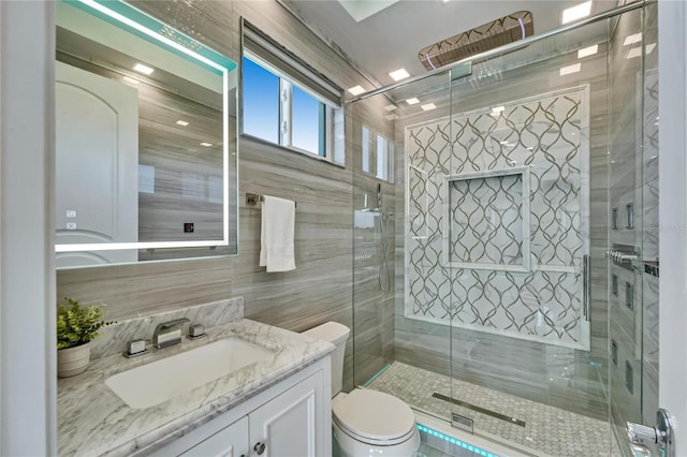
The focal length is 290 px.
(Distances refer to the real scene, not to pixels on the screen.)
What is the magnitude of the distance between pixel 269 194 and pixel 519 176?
199 centimetres

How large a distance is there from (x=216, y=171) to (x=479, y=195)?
6.95ft

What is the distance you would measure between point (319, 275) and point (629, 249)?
1.72 metres

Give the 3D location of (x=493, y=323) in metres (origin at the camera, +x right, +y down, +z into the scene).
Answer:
(1.26, 0.80, 2.43)

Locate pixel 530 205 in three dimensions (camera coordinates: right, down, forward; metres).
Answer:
(1.50, -0.18, 2.31)

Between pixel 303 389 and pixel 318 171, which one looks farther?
pixel 318 171

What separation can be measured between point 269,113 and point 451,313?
7.19ft

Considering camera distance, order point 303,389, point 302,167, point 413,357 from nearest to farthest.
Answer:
point 303,389 → point 302,167 → point 413,357

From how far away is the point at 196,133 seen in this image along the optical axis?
1.33 meters

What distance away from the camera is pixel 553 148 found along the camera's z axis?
2225mm

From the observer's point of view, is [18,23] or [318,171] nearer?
[18,23]

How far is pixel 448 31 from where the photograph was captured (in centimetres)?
204

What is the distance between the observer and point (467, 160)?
2523 millimetres

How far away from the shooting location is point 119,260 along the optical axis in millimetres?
1066

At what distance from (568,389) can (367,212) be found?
2016 millimetres

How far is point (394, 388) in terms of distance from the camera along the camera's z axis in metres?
2.43

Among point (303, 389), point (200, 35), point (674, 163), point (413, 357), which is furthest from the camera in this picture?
point (413, 357)

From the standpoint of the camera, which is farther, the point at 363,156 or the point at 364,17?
the point at 363,156

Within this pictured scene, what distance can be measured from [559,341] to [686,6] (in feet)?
7.97

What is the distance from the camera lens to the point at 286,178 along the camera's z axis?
1.78 m

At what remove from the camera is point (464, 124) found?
252 cm

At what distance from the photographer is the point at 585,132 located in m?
2.12

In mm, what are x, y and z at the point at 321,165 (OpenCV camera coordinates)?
(-158, -451, 2072)
